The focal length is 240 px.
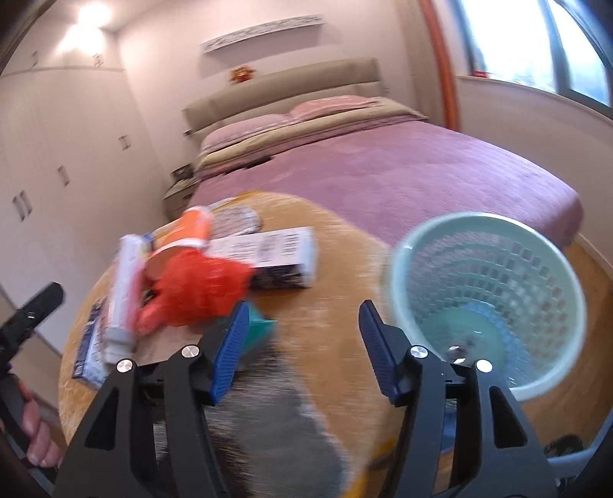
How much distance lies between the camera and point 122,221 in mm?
1321

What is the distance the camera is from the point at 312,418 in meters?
0.140

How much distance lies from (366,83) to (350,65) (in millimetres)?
241

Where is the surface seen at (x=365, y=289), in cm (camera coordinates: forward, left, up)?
(21.8, -5.6, -3.9)

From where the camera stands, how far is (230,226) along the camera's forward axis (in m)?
0.348

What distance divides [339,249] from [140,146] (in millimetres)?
2371

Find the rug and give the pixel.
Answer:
(268, 433)

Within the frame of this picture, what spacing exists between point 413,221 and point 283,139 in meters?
1.177

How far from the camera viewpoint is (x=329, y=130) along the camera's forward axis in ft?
4.793

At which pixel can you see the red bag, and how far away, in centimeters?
[199, 287], 19.3 centimeters

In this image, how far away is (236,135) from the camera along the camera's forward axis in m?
1.510

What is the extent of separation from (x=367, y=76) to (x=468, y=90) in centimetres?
99.3

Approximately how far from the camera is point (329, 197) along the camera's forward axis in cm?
79.4

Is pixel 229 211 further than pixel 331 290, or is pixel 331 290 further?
pixel 229 211

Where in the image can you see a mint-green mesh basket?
[498, 275]

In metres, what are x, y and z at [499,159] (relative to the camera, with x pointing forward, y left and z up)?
(0.763, -0.900, 0.417)

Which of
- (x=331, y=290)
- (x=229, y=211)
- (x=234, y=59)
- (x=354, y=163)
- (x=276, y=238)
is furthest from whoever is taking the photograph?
(x=234, y=59)

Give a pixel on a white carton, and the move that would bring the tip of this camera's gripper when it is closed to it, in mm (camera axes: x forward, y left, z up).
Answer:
(268, 248), offset (114, 40, 36)

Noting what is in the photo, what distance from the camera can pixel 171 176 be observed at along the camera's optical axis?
2149mm

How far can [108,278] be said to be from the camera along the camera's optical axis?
37.0 cm

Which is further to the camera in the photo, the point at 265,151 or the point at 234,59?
the point at 234,59
